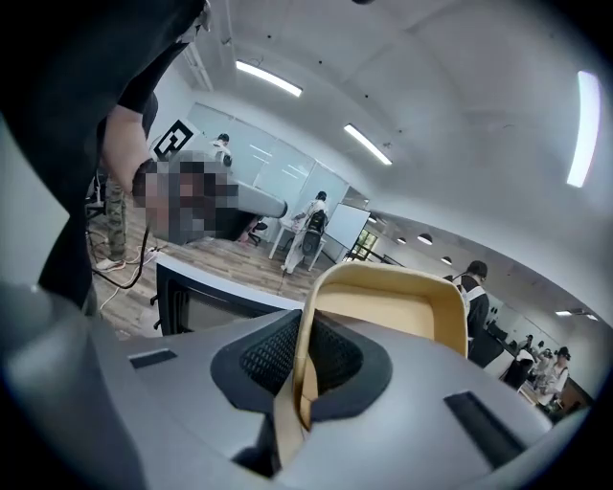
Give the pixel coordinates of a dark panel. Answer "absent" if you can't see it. column 207, row 303
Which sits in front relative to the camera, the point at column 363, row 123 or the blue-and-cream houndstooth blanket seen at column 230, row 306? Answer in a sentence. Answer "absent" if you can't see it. absent
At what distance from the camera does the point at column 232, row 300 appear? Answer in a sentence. It's roughly 0.26 metres from the lens.
